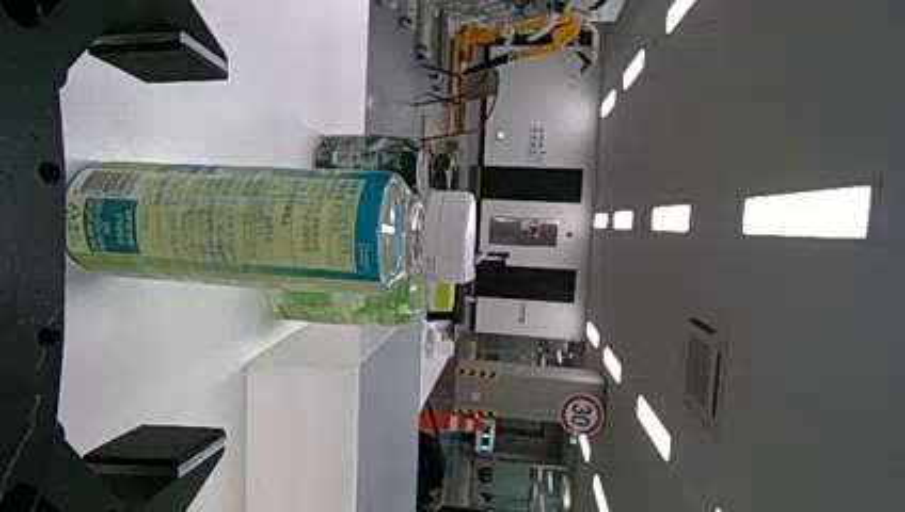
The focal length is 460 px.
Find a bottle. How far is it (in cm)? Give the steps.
Pixel: (274, 229)
Endpoints: (268, 285), (274, 168)
Apparent size = √((274 − 268)² + (285 − 168)²) = 117 px
Real size ≈ 5.0 cm
Distance from the camera = focal length × real size / apparent size = 460 × 5.0 / 117 = 19.7 cm
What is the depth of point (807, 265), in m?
2.699
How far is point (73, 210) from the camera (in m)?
0.200
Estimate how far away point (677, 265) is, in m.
4.976
